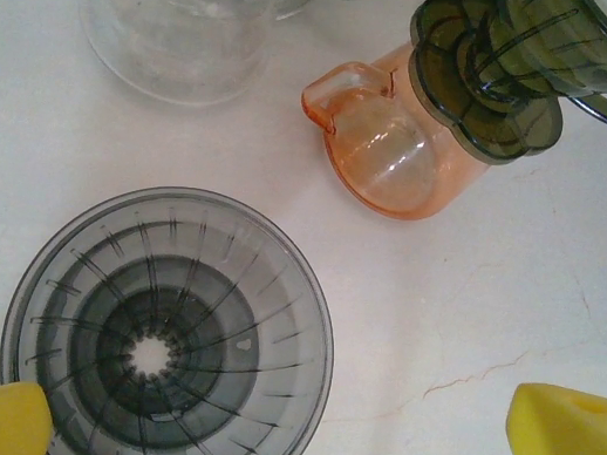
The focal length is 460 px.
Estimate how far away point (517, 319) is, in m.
0.314
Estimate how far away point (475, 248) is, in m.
0.318
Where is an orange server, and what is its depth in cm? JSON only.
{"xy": [394, 154], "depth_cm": 26.3}
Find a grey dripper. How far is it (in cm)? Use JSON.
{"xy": [165, 347], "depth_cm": 22.3}
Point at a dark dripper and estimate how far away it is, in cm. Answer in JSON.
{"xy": [488, 66], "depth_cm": 20.9}
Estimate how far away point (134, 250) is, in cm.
17.2
